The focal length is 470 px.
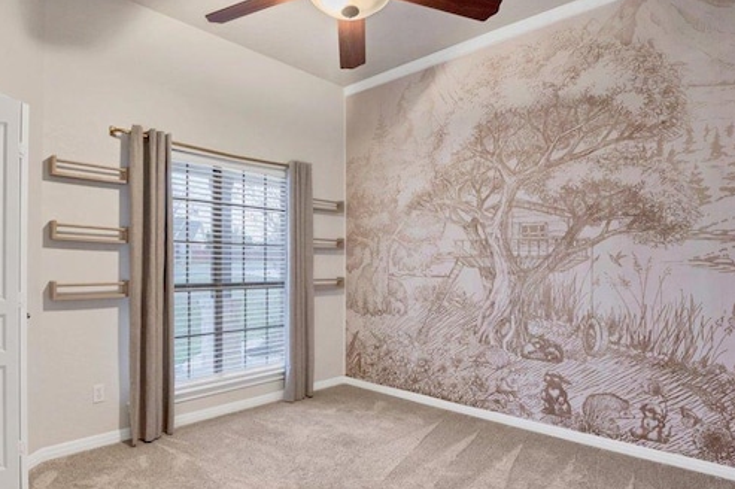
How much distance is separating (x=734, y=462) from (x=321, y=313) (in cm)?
307

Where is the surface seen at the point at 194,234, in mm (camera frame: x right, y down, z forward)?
(-1339, -73, 3528)

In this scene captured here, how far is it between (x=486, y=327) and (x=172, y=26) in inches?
129

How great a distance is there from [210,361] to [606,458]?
9.22ft

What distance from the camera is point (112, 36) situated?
3.05 metres

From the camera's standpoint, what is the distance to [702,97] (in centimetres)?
297

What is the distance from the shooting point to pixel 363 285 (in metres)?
4.59

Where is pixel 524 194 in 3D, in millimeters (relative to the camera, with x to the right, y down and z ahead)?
(1138, -362, 3617)

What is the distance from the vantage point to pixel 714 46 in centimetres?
295

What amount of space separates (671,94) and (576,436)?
226 centimetres

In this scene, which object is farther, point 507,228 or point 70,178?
point 507,228

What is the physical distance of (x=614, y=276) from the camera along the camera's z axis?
127 inches

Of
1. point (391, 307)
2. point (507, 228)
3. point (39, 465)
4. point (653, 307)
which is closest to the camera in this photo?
point (39, 465)

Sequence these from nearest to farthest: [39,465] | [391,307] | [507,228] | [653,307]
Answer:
[39,465]
[653,307]
[507,228]
[391,307]

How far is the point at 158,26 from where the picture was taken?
3309mm

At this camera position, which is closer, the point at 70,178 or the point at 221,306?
the point at 70,178

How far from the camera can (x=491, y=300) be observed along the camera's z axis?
12.3ft

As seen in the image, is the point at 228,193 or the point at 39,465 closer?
the point at 39,465

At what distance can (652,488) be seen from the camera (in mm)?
2639

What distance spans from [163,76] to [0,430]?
2.46 meters

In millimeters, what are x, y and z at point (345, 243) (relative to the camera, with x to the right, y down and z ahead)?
(-239, -3, 4725)

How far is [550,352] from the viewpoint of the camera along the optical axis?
3.46 meters

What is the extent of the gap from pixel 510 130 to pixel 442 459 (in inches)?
94.8
